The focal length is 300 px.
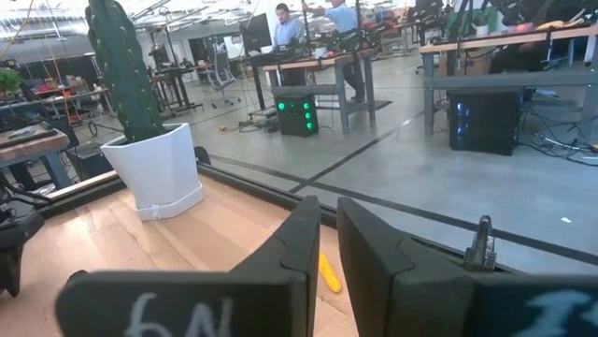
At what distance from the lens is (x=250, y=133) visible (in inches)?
162.96

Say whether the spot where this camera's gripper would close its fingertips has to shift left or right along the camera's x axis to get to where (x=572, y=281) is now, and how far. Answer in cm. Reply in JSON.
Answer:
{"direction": "right", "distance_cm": 2.1}

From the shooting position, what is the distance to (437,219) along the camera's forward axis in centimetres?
180.2

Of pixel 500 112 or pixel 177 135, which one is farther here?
pixel 500 112

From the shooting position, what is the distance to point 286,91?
3.575 m

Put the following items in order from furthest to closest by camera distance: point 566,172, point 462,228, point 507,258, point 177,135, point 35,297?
point 566,172 > point 462,228 > point 507,258 > point 177,135 > point 35,297

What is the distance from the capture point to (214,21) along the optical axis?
13.172 ft

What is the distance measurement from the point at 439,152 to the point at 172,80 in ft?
11.912

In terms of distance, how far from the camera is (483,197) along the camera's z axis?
1.917m

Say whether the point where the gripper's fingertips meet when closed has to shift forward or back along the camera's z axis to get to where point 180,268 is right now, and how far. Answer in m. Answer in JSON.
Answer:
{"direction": "forward", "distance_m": 0.286}

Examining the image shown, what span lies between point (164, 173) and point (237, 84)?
161.28 inches

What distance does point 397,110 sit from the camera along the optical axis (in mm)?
3858

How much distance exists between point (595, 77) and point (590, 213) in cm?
105.3

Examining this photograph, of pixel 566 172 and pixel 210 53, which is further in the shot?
pixel 210 53

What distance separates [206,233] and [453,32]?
2.608 metres

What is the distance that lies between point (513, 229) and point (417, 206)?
1.747 feet

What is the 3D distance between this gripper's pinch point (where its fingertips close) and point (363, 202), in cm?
207.1

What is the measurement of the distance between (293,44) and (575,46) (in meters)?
2.382

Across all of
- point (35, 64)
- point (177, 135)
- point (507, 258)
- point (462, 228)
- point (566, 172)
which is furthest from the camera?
point (35, 64)

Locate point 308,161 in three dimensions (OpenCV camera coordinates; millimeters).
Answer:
(104, -64, 2982)

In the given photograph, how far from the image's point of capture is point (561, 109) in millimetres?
2886

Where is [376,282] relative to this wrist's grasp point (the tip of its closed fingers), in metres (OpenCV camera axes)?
(0.007, 0.008, -0.040)

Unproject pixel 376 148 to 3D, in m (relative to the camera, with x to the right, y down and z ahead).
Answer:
(0.769, -0.193, 2.987)

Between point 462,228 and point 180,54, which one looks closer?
point 462,228

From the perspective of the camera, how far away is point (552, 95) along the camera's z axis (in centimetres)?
289.1

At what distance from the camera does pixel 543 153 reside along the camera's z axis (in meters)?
2.322

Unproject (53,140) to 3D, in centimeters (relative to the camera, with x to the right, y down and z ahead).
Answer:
(-133.2, -14.7, 162.7)
